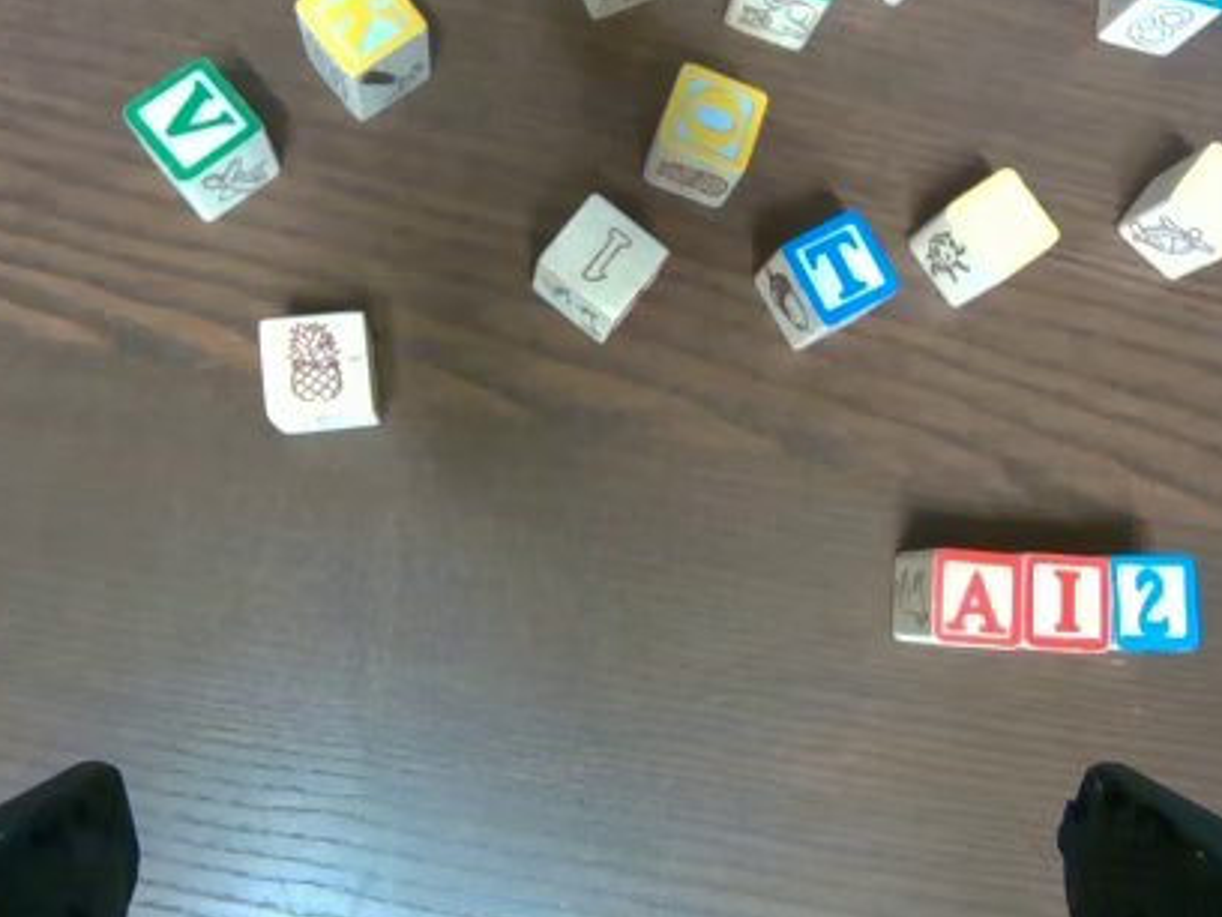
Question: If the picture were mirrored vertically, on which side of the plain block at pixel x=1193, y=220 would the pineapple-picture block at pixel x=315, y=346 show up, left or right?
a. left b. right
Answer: a

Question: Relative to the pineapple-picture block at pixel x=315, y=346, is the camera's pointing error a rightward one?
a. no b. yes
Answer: b

